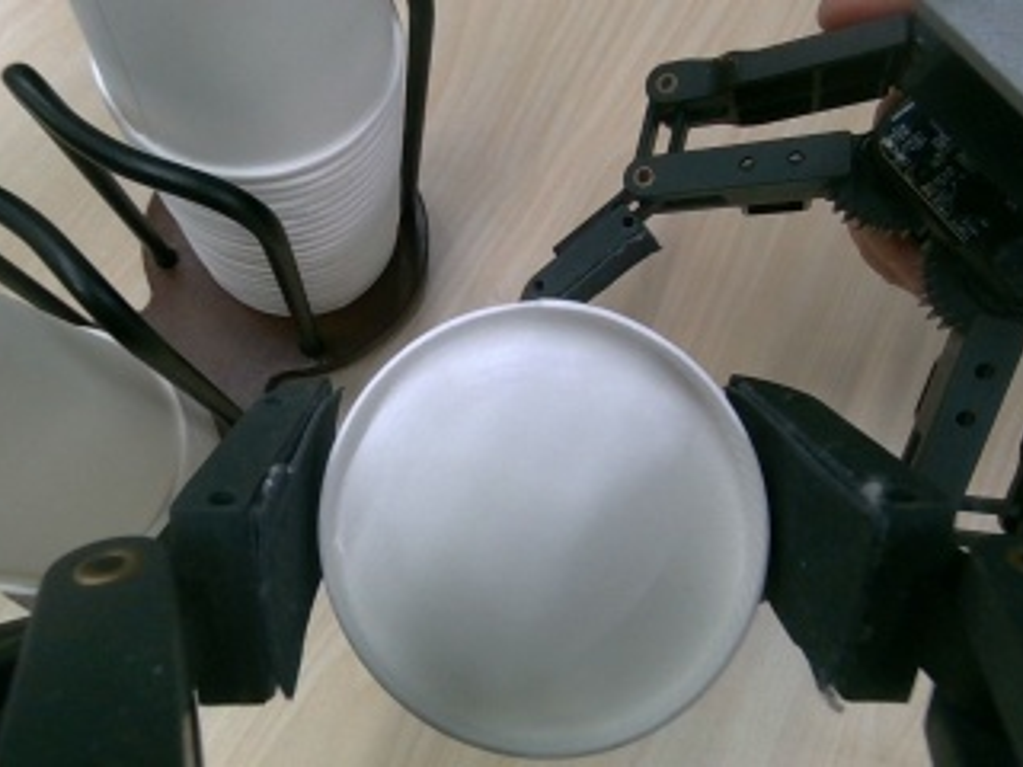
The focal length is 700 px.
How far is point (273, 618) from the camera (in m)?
0.07
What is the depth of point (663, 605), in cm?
8.1
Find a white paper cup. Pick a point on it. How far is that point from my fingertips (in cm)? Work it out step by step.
Where the fingertips would meet: at (523, 430), depth ≈ 11.4 cm
White paper cup: at (545, 519), depth ≈ 8.3 cm
Forward = object depth - fingertip depth = 8.3 - 11.4 = -3.1 cm
Right of the fingertips ≈ 0.0 cm
Down from the fingertips ≈ 0.9 cm
Straight-line distance = sqrt(forward^2 + right^2 + down^2) = sqrt((-3.1)^2 + 0.0^2 + 0.9^2) = 3.2 cm
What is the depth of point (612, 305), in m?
0.28
